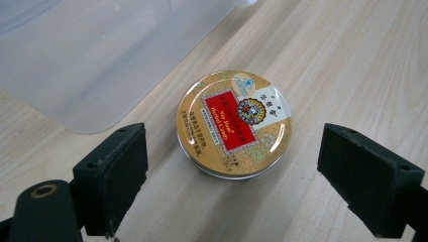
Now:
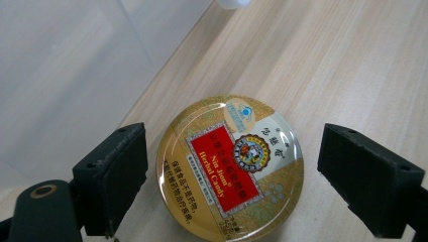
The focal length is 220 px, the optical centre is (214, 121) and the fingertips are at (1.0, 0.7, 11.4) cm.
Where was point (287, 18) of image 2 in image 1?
[285, 30]
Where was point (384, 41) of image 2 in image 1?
[362, 51]
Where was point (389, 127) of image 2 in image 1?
[366, 112]
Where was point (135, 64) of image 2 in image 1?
[165, 52]
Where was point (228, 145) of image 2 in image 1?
[233, 104]
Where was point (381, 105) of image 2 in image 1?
[359, 95]
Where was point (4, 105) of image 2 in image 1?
[58, 75]
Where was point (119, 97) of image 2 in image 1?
[149, 75]
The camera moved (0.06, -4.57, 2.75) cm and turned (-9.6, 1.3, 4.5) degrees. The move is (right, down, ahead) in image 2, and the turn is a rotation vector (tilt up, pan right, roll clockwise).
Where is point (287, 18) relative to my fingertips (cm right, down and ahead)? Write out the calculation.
Match in image 1: (285, 30)
Lens distortion: small
Corrected for the turn = (285, 30) rotated by (9.6, -1.3, -4.5) degrees = (276, -22)
Shift in y = -22 - 18 = -40 px
Pixels from centre = -22 - 121 = -143 px
Depth = (focal length * move down - pixels from centre * move ahead) / shift = (220 * (-4.57) - (-143) * 2.75) / (-40) = (-1005.4 - (-393.25)) / (-40) = -612.15 / (-40) = 15.3 cm
Right of the camera = (x - centre x) * depth / focal length = (287 - 214) * 15.3 / 220 = 5.1 cm
Down from the camera = (y - centre y) * depth / focal length = (18 - 121) * 15.3 / 220 = -7.2 cm
From the fingertips = (right, down, depth) - fingertips = (5.1, -7.2, 15.3) - (1.0, 0.7, 11.4) = (4.1, -7.9, 3.9) cm
Would the fingertips close on that exact spot? no
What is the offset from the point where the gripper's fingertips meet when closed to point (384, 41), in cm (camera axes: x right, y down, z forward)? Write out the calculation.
Match in image 1: (362, 51)
Lens distortion: small
Corrected for the turn = (362, 51) rotated by (9.6, -1.3, -4.5) degrees = (358, -3)
Shift in y = -3 - 41 = -44 px
Pixels from centre = -3 - 121 = -124 px
Depth = (focal length * move down - pixels from centre * move ahead) / shift = (220 * (-4.57) - (-124) * 2.75) / (-44) = (-1005.4 - (-341)) / (-44) = -664.4 / (-44) = 15.1 cm
Right of the camera ~ 11.8 cm
Down from the camera ~ -5.6 cm
From the fingertips = (right, down, depth) - fingertips = (11.8, -5.6, 15.1) - (1.0, 0.7, 11.4) = (10.8, -6.3, 3.7) cm
Would the fingertips close on that exact spot? no
